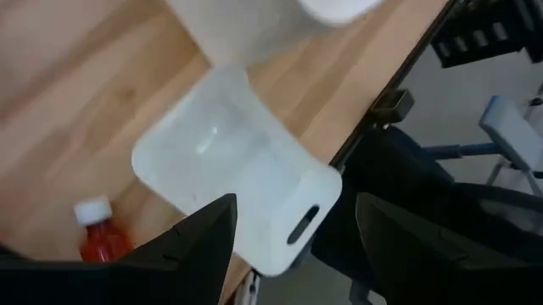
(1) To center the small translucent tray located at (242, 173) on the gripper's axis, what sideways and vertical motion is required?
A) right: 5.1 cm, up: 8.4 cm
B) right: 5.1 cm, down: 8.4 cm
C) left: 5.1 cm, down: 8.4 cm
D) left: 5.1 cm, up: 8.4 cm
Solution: C
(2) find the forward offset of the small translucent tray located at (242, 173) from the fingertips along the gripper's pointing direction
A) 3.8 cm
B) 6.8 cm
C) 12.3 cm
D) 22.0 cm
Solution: D
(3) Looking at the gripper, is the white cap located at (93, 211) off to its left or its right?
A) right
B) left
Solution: B
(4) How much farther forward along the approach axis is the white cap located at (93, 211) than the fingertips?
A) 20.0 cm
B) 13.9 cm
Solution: B
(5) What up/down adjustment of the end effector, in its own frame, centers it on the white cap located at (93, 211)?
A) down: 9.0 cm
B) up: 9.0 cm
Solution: A
